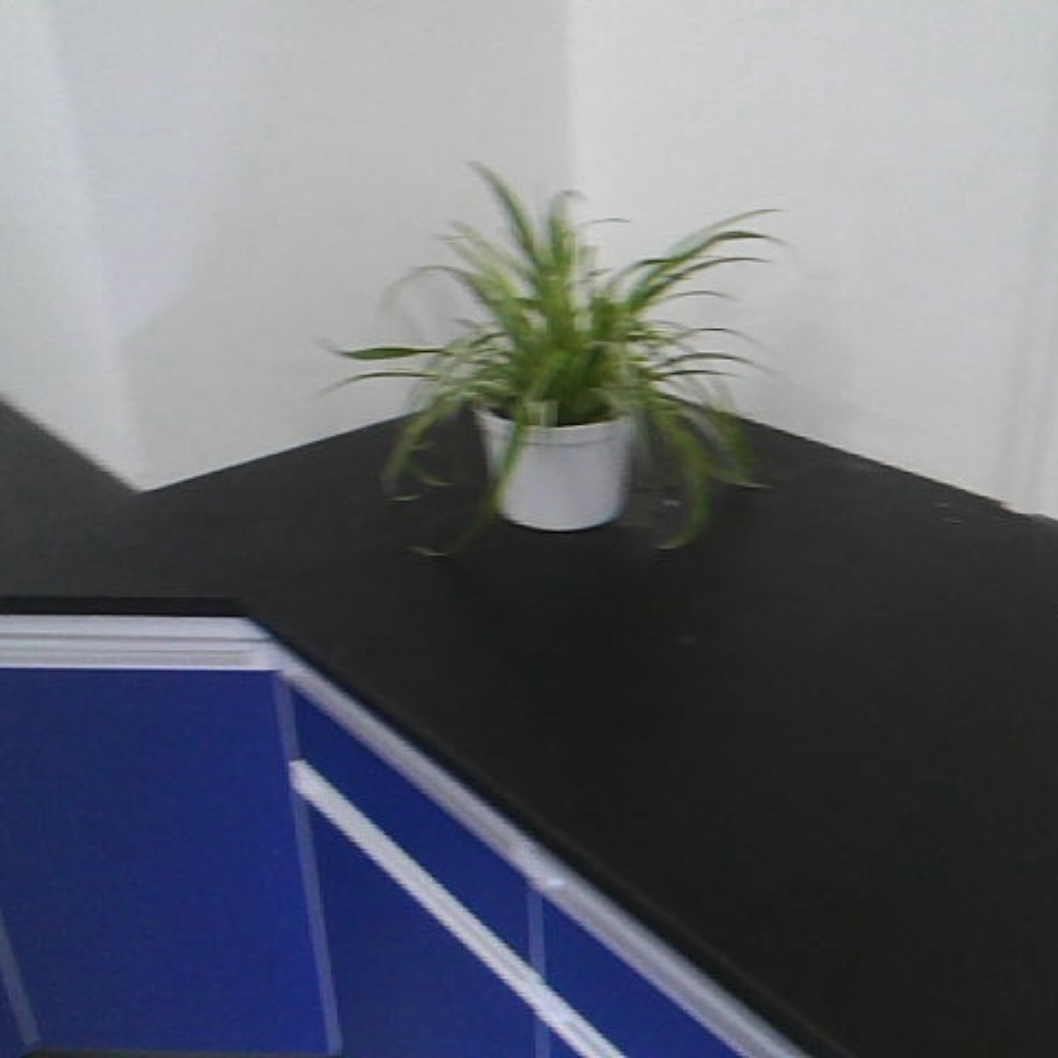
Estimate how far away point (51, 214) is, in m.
1.15
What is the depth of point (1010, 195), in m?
1.14
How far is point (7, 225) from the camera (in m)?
1.26
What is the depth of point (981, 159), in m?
1.15
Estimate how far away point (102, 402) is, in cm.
123.1
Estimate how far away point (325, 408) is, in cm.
141.9
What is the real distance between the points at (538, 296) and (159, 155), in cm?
44.8
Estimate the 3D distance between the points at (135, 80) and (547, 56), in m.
0.59
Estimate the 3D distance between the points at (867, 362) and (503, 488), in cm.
47.8
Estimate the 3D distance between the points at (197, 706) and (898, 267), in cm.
91.9
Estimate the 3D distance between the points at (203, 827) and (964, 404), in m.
0.99
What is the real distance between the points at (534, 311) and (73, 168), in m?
0.50
